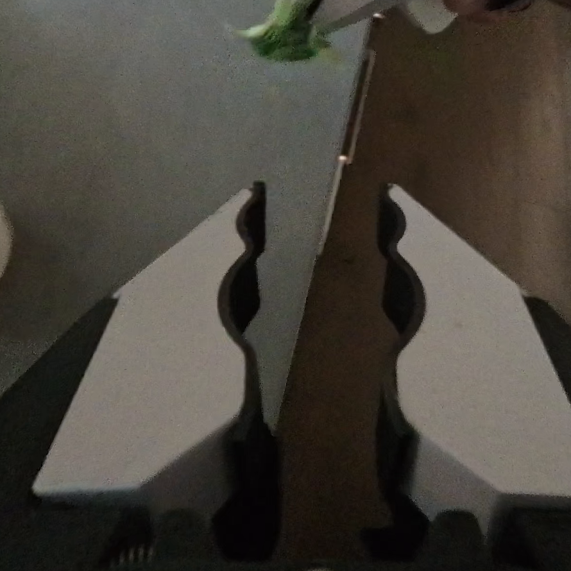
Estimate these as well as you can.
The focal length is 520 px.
(1) Which is nearest the camera out of the point at 344,392 and the point at 538,145?
Solution: the point at 344,392
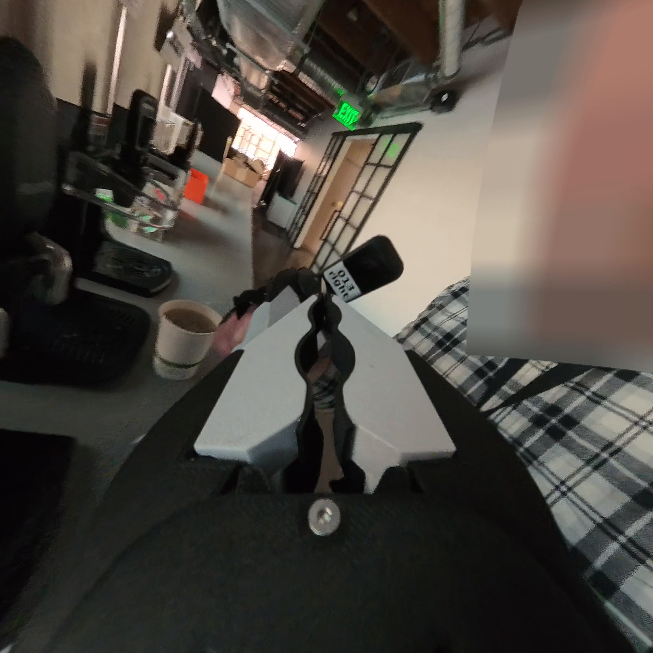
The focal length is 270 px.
(2) Which is nearest the camera out of the point at 349,9 and the point at 435,106?
Solution: the point at 435,106
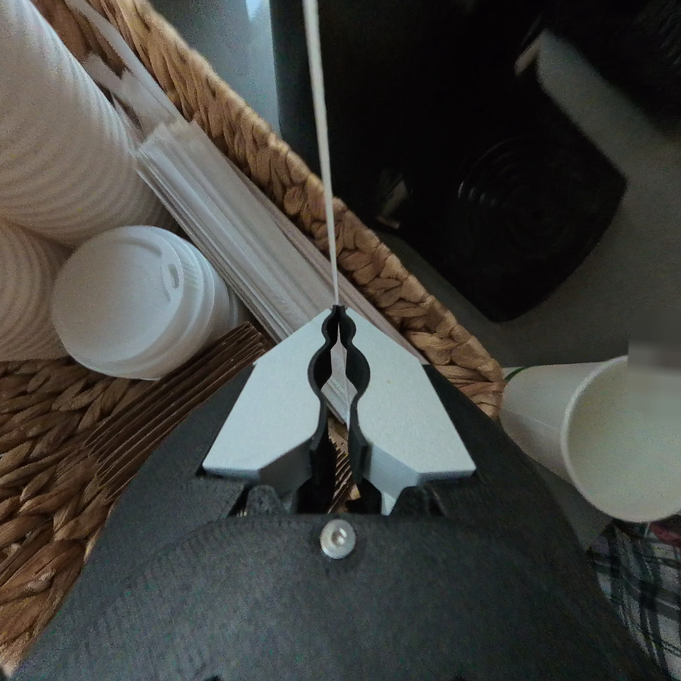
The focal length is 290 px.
(3) Which is nearest the camera out of the point at 114,214 and the point at 228,505?
Solution: the point at 228,505
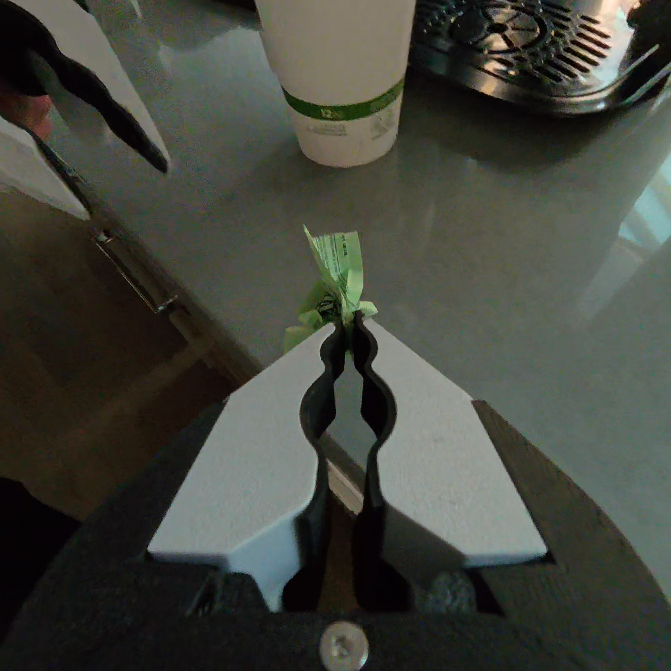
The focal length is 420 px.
(4) Which is nearest the camera out of the point at 663,277 and the point at 490,567?
Solution: the point at 490,567
